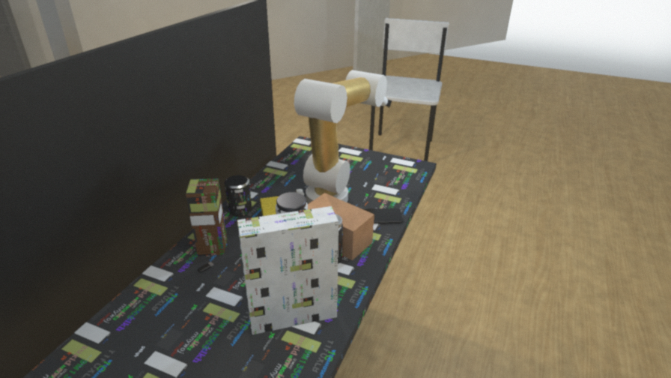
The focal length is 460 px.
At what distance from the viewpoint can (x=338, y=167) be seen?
1.393m

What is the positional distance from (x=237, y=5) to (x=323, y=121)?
0.577 m

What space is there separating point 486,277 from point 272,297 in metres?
1.485

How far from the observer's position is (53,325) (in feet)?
3.689

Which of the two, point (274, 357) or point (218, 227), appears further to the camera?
point (218, 227)

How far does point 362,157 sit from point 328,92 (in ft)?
1.812

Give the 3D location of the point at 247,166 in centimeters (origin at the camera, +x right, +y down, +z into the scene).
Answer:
(-34.7, -8.7, 181.2)

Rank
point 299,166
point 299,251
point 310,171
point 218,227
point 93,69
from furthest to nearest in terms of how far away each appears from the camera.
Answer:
point 299,166 > point 310,171 > point 218,227 > point 93,69 > point 299,251

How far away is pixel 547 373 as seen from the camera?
174.9 cm

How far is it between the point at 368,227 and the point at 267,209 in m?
0.325

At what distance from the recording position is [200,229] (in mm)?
1212

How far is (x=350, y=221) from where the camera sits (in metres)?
1.232

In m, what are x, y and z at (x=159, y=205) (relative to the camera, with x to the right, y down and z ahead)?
(-0.531, 0.048, 1.383)

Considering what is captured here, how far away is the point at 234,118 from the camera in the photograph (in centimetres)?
165.2

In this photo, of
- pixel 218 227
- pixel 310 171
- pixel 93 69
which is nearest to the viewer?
pixel 93 69

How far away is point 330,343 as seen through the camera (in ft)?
3.331

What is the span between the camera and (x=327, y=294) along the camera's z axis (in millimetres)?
1030

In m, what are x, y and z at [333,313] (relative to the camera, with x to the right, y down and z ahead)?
(-0.004, 0.290, 1.069)

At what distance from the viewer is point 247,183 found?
4.519 ft

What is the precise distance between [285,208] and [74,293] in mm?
573

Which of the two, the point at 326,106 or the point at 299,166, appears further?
the point at 299,166

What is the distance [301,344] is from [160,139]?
0.722 metres
